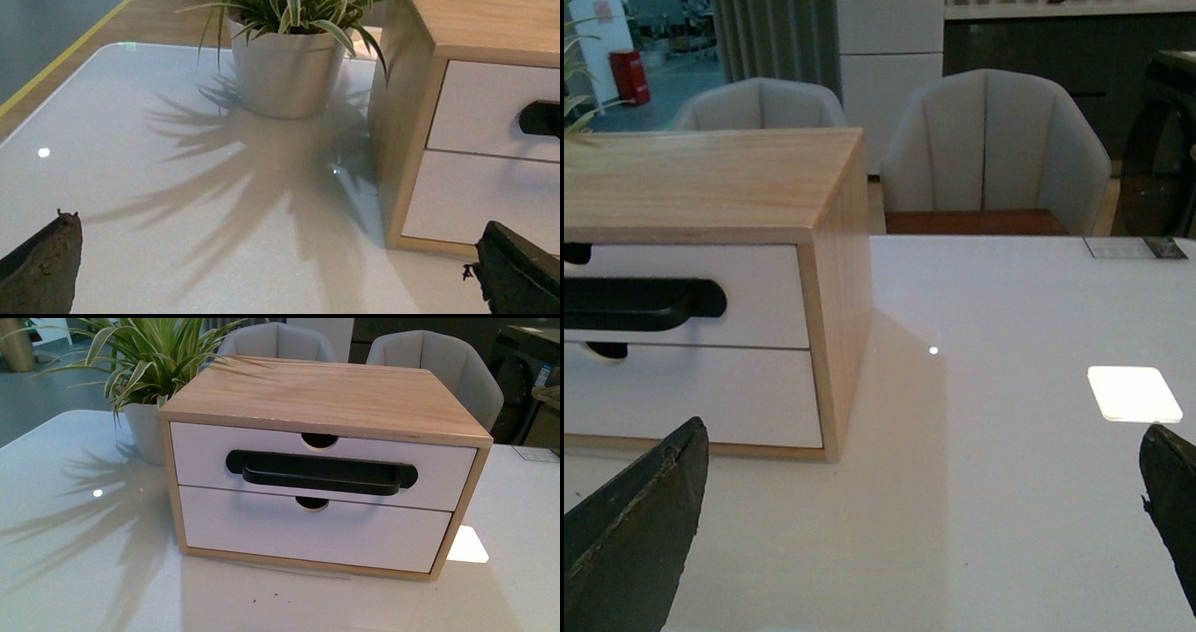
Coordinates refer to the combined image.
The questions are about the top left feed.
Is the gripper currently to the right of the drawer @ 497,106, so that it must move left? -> Nope.
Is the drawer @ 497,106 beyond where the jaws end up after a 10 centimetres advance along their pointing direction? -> Yep.
